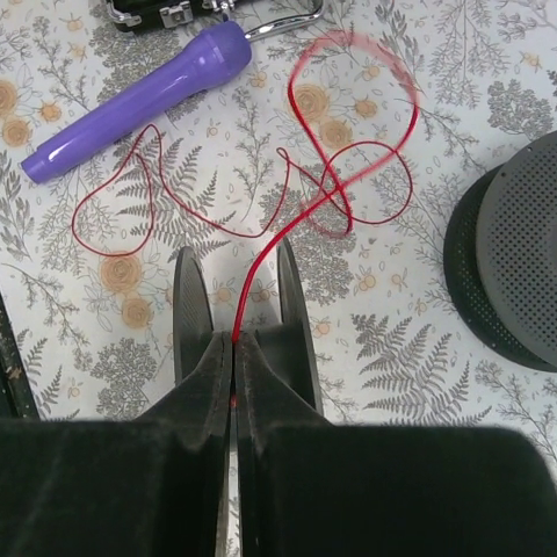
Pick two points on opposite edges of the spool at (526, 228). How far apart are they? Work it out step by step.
True size ≈ 18.7 cm
Opposite edges: (526, 147), (526, 366)
Size in pixels = 366 − 147 = 219 px
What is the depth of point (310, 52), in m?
0.439
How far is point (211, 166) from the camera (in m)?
0.430
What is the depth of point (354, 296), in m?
0.413
